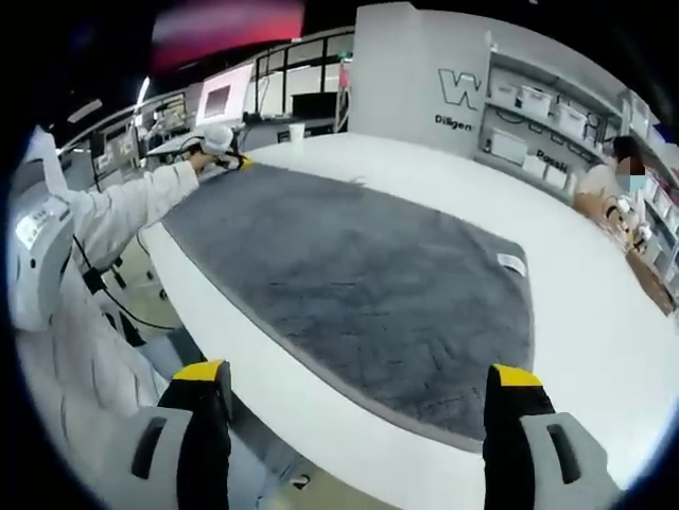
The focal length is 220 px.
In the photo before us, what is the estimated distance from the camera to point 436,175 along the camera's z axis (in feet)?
1.884

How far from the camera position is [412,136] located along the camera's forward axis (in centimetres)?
276.7

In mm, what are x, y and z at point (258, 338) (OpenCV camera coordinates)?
(-79, 66, 176)

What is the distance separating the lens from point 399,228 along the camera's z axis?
0.318m

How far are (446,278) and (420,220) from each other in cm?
13.5

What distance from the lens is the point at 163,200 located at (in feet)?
1.142

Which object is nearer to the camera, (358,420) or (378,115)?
(358,420)

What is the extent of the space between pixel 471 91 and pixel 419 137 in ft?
3.514

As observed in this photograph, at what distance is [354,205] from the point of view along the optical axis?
0.369 meters

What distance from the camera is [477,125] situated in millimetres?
2036

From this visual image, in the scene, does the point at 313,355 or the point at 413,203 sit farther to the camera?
the point at 413,203

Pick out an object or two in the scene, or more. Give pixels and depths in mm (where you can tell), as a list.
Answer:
- white tabletop [594, 319]
- grey towel [350, 266]: 253 mm
- small white label [511, 262]: 275 mm

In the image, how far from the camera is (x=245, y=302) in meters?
0.204

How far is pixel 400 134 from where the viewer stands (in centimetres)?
282.8

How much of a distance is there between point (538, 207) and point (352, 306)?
0.721 metres

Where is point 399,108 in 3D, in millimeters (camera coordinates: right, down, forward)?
(716, -2200, 2608)

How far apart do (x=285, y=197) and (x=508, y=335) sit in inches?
15.87

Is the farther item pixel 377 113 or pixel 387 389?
pixel 377 113
